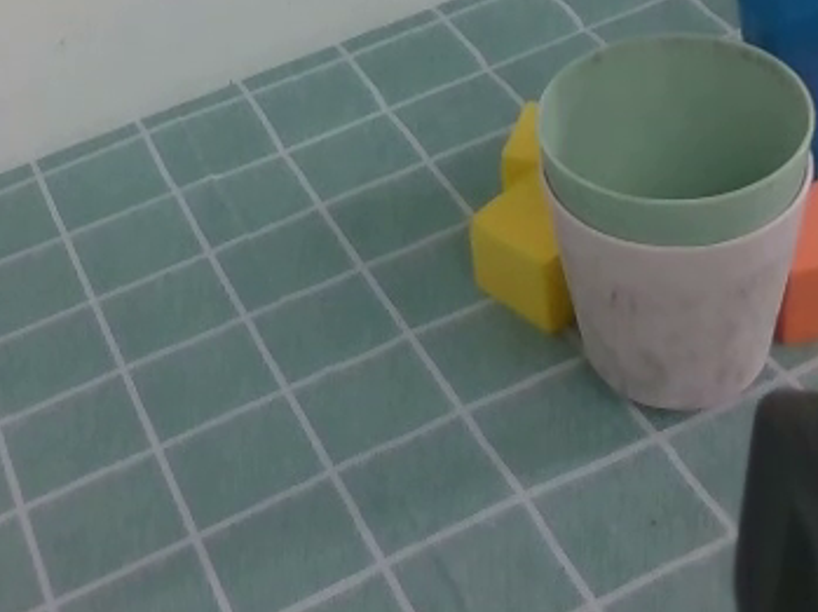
In this picture, the little yellow block seen at 514,252 is positioned, with respect to the green cup, to the left.
Vertical direction in the photo, the little yellow block seen at 514,252 to the green cup: up.
